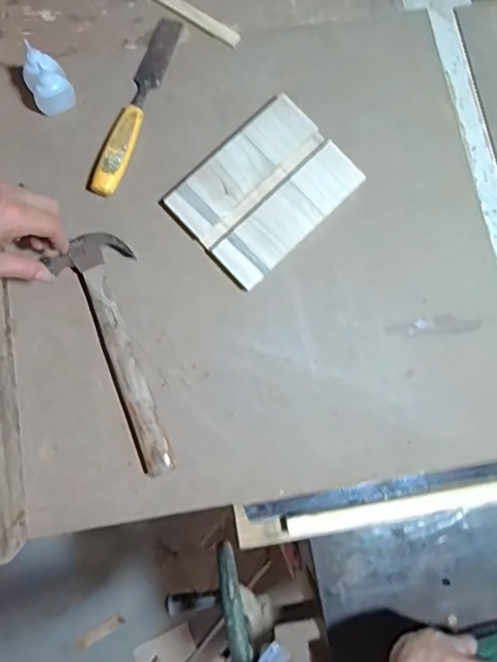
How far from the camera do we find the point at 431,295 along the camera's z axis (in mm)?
607

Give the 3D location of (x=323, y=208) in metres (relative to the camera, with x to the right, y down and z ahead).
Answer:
(0.084, -0.144, 0.579)

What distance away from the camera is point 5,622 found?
4.676ft

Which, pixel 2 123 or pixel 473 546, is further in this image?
pixel 473 546

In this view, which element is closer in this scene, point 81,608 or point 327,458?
point 327,458

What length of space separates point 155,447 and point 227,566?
0.705 ft

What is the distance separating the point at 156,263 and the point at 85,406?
0.565 feet

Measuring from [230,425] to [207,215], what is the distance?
9.05 inches

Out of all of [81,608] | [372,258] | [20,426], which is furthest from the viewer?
[81,608]

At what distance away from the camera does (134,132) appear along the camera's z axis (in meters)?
0.546

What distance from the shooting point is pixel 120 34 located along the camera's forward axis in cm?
56.1

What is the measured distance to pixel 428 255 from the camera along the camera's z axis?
607 mm

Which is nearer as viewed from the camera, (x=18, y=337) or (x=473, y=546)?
(x=18, y=337)

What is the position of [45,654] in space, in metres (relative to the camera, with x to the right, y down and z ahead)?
(-0.529, 0.796, 1.423)

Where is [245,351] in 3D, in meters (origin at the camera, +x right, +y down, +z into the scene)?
(-0.006, 0.017, 0.583)

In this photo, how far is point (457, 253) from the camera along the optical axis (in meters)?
0.611

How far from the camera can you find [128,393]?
0.539 metres

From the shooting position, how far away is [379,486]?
600 mm

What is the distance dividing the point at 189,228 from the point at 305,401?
0.748 feet

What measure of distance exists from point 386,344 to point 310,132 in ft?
0.844

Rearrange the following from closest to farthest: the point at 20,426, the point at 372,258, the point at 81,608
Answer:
the point at 20,426 → the point at 372,258 → the point at 81,608

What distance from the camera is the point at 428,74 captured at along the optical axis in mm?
615

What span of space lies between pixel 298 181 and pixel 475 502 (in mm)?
380
